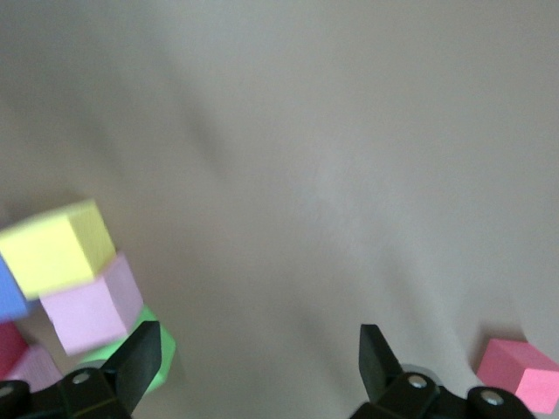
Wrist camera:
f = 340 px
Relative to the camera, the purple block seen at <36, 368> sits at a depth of 343mm.
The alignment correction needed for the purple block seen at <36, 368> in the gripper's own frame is 241mm left and 112mm down.
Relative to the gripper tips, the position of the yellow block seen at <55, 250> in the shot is higher.
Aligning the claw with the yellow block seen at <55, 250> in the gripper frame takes 183mm left and 19mm up.
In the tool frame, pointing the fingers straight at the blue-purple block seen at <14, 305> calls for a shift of 224mm left and 30mm down.
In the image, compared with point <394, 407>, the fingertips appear higher.
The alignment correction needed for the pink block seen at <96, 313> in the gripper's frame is 159mm left and 42mm down.
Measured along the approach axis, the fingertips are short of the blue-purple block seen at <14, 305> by 127mm.
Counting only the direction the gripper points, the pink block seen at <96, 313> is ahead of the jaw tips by 138mm.
